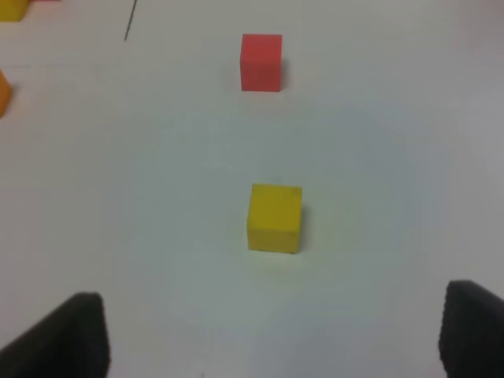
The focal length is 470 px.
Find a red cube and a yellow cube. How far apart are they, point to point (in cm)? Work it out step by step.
Red cube: at (260, 62), depth ≈ 46.6 cm
Yellow cube: at (275, 218), depth ≈ 36.1 cm
Gap across the image ≈ 14.7 cm
Depth gap = 46.6 − 36.1 = 10.5 cm
Total distance = √(gap across the image² + depth gap²) = √(14.7² + 10.5²) = 18.1 cm
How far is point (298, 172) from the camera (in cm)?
43.1
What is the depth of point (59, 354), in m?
0.094
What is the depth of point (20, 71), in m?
0.533
